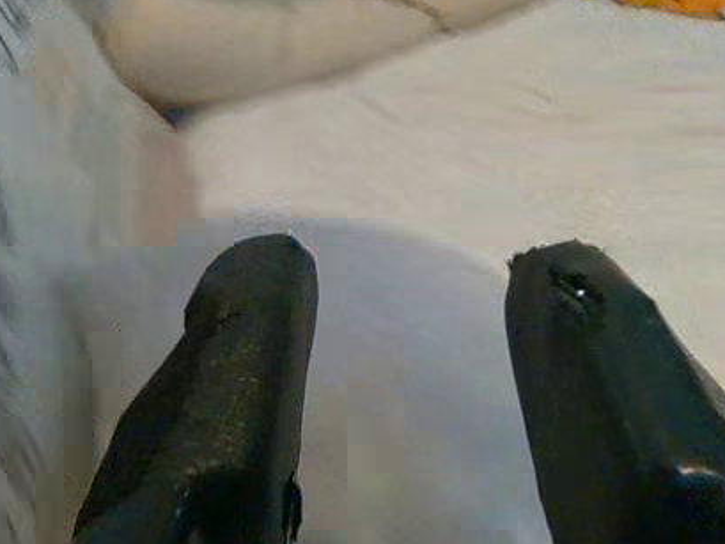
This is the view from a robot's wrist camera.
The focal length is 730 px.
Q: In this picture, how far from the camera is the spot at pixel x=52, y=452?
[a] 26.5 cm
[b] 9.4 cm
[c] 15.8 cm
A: a
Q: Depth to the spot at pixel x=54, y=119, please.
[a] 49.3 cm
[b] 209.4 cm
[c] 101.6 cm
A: a
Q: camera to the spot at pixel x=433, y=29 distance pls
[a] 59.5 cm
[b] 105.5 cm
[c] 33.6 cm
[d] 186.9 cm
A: b
